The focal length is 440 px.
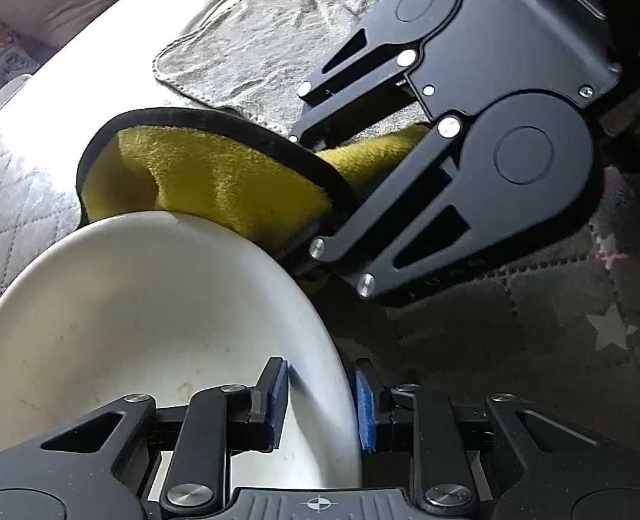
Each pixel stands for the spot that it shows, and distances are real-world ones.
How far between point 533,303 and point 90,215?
23.5 centimetres

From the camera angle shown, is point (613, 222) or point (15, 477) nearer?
point (15, 477)

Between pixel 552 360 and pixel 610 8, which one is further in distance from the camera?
pixel 552 360

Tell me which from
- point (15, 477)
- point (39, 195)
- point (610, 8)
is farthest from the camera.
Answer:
point (39, 195)

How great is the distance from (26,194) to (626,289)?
43.0cm

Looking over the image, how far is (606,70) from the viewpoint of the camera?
98mm

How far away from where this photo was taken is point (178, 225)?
185 millimetres

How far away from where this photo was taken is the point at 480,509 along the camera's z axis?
0.061m

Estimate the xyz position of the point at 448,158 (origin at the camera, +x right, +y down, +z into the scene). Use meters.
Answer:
(0.041, -0.032, 0.133)

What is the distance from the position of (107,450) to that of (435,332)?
149 millimetres

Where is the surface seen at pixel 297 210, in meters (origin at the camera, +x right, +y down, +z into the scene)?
(-0.009, -0.019, 0.166)

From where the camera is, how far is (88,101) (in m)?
0.358

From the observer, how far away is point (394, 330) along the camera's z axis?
19.4 centimetres

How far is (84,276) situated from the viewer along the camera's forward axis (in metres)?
0.201

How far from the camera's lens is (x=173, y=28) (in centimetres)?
38.6

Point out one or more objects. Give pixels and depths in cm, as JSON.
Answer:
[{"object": "grey towel", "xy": [298, 24], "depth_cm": 33.2}, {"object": "table", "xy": [580, 297], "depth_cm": 17.8}, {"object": "white bowl", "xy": [133, 324], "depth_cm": 20.4}, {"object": "yellow cloth", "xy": [210, 177], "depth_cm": 17.7}]

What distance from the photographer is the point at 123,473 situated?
6.9 centimetres

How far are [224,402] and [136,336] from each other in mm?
124
